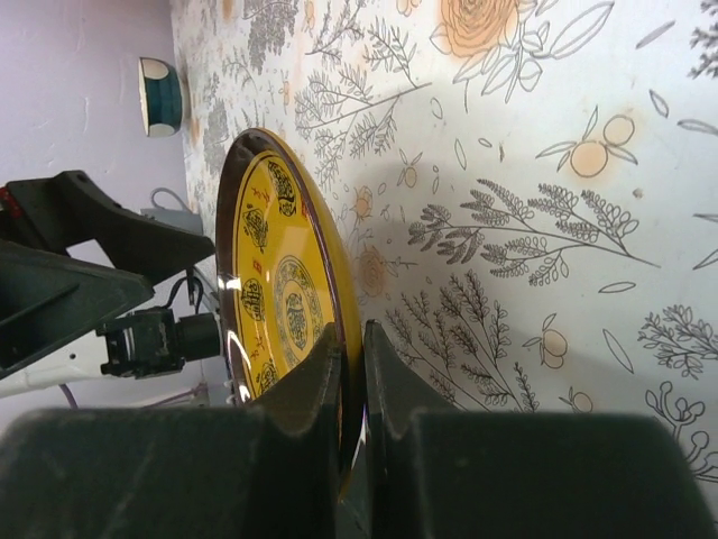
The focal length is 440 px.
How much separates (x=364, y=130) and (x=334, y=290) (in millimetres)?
146

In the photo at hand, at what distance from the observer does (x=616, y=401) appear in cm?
13.0

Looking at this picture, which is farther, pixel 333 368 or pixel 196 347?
pixel 196 347

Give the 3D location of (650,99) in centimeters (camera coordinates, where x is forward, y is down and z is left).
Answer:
(11.2, -4.5, -7.5)

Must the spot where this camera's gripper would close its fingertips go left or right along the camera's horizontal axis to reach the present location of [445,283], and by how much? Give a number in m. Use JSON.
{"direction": "right", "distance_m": 0.039}

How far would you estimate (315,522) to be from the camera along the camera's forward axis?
6.5cm

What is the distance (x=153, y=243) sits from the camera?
1.032 ft

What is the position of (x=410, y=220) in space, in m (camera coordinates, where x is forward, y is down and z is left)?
(0.211, -0.026, -0.024)

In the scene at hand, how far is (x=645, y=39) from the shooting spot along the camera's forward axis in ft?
0.36

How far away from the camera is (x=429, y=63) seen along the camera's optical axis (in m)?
0.18

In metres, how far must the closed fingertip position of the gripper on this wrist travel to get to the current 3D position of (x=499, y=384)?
0.07

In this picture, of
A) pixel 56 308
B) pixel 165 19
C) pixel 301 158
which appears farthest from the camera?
pixel 165 19

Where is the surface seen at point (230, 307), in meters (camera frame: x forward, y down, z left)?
(0.241, 0.018, 0.071)

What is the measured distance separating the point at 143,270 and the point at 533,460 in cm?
33.6

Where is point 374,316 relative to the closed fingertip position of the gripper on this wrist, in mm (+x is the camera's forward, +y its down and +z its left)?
(102, 4, -10)

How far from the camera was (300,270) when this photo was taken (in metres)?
0.18

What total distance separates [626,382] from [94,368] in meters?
0.55

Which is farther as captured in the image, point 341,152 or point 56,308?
point 341,152

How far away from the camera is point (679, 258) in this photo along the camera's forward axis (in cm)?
11.1

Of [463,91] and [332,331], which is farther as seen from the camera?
[463,91]

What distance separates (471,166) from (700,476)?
0.391 ft

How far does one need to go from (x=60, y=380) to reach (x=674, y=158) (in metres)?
0.59

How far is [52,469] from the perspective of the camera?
3.2cm

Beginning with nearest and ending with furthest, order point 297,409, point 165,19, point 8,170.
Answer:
point 297,409
point 8,170
point 165,19

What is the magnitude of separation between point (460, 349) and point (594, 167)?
0.09 metres

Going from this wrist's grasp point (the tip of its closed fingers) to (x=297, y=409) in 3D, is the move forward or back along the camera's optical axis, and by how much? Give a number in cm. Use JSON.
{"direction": "back", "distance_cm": 7.2}

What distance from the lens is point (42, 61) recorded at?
68.7 cm
